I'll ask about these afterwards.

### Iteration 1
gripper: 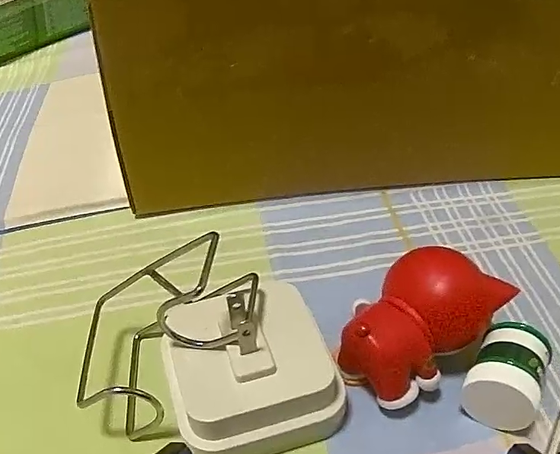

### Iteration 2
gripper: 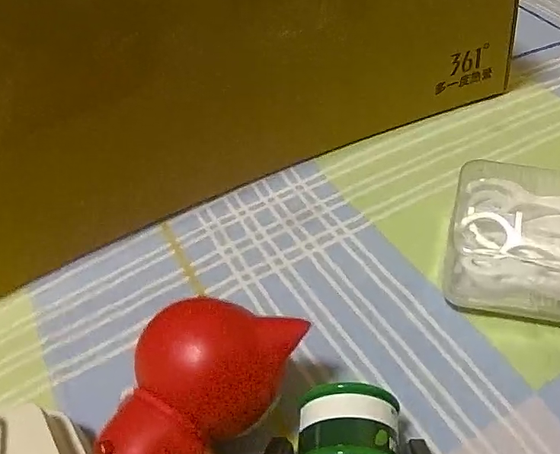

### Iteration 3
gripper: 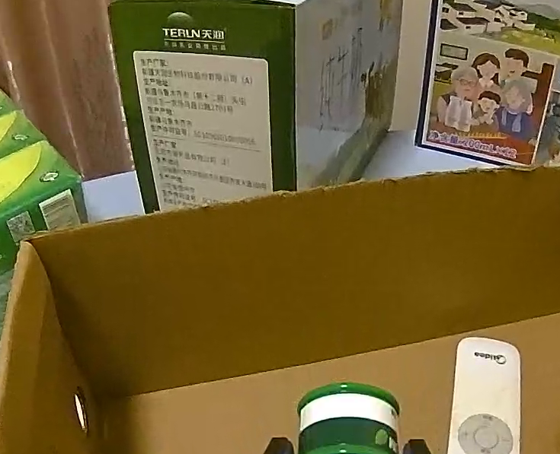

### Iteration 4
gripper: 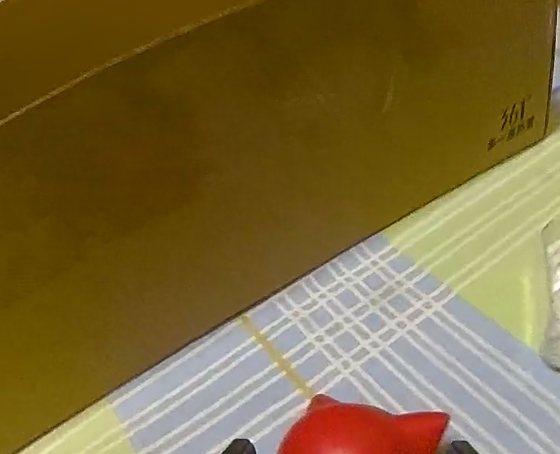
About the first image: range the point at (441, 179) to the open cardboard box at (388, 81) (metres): 0.078
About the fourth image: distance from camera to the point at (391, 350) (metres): 0.218
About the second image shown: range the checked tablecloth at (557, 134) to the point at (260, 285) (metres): 0.170
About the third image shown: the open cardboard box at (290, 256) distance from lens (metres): 0.286
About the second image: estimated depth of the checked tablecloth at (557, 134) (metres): 0.265
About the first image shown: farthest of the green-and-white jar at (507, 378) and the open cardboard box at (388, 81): open cardboard box
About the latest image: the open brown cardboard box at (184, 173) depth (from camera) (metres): 0.194
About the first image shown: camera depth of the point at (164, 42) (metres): 0.236
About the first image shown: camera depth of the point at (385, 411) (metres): 0.212
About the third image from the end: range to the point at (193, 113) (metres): 0.226
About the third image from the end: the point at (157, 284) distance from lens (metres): 0.230
